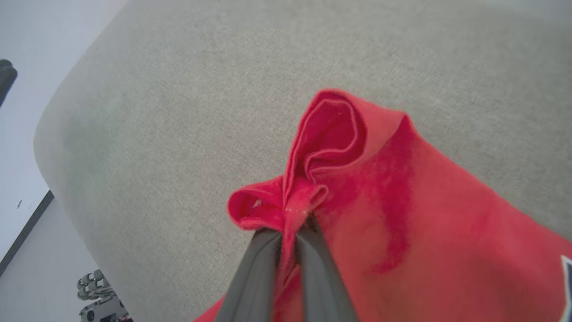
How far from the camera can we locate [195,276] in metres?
0.20

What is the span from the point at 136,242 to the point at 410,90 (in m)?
0.31

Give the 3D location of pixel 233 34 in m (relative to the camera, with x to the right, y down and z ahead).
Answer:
(-0.064, -0.158, 0.275)

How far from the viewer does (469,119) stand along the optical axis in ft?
0.56

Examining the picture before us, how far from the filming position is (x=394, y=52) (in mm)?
211

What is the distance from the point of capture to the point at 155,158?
0.25 m

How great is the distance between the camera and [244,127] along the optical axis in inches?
8.75

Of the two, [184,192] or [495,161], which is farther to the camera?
[184,192]

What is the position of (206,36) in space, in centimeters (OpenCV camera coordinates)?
(-10.4, -16.4, 29.0)

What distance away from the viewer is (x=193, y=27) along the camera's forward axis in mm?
308

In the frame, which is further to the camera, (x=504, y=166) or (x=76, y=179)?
(x=76, y=179)

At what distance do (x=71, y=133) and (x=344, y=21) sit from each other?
0.41 metres

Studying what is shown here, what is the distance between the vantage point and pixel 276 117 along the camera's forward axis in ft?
0.70

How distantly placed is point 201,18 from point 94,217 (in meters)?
0.30

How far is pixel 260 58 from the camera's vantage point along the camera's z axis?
0.811ft

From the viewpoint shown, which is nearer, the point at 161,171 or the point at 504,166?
the point at 504,166

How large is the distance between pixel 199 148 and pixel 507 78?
0.29 meters

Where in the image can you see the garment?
(402, 215)
